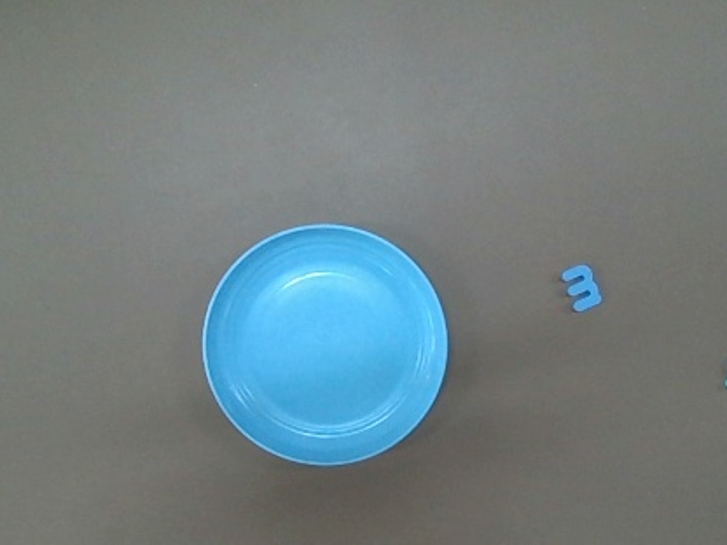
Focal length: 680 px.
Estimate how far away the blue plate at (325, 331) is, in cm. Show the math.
True span: about 19.6 cm
Opposite edges: (203, 344), (446, 344)
Span in pixels = 446 - 203 = 243 px
Distance = focal length * true span / span in pixels = 680 * 19.6 / 243 = 54.8 cm
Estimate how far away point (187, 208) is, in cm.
55.6
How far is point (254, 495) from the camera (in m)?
0.587
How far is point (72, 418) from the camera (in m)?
0.577
